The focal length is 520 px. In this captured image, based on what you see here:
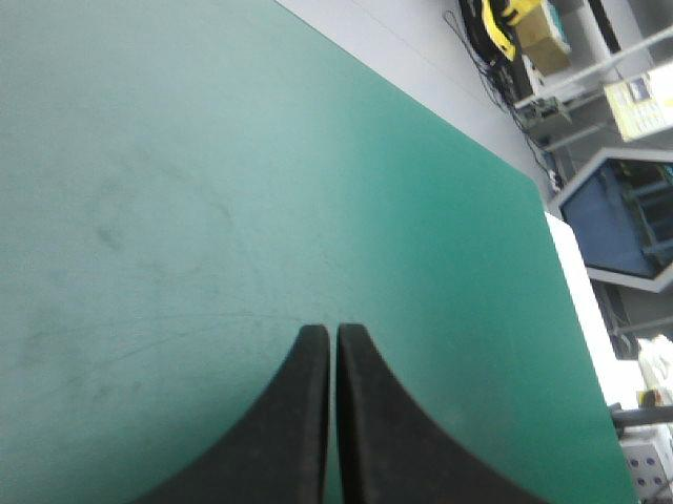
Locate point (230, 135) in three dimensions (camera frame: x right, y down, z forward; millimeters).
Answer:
(-76, -68, 391)

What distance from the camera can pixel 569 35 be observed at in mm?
4580

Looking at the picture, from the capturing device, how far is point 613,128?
432.9cm

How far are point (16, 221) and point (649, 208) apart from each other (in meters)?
4.130

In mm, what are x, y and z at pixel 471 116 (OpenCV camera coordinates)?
(914, -725, 3424)

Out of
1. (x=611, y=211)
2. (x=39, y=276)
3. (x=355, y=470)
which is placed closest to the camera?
(x=355, y=470)

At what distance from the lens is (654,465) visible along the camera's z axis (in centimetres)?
84.0

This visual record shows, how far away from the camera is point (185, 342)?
30.4 cm

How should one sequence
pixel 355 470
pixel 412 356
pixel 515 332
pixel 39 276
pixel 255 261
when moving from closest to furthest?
1. pixel 355 470
2. pixel 39 276
3. pixel 255 261
4. pixel 412 356
5. pixel 515 332

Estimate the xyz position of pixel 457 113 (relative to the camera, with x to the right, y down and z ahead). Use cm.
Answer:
(78.2, -70.1, 324.9)

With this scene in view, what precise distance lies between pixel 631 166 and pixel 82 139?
4.311 metres

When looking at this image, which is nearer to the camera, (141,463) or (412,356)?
(141,463)

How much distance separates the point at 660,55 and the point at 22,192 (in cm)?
500.6

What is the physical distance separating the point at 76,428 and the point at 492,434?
0.423 metres

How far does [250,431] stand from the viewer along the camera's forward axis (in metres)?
0.075

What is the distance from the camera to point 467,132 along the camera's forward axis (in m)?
3.269

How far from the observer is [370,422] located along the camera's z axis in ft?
0.254

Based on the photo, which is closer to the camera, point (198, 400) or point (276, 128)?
point (198, 400)

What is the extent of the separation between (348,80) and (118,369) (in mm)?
393

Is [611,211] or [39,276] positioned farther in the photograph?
[611,211]

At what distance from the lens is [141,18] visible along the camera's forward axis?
1.190 ft

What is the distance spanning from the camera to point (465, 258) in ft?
2.068

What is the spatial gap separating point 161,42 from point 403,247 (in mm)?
292
